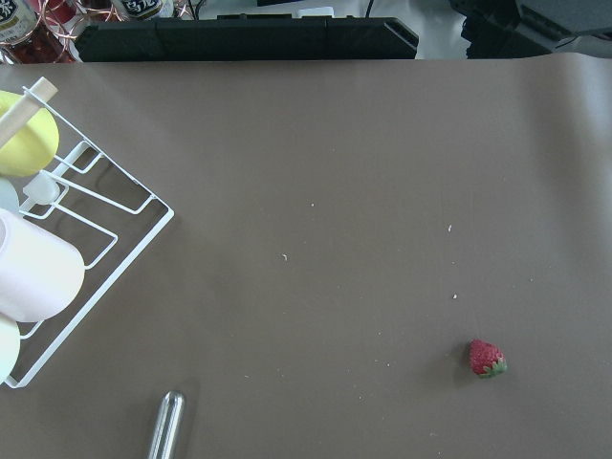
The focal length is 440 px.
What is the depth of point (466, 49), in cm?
63.2
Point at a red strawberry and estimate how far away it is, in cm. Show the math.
Position in the image: (488, 360)
Edges: (488, 343), (488, 377)
Apparent span = 377 - 343 = 34 px
True span ≈ 3.0 cm
Distance = focal length * true span / apparent span = 440 * 3.0 / 34 = 38.8 cm
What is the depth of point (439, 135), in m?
0.496
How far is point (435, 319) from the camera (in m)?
0.447
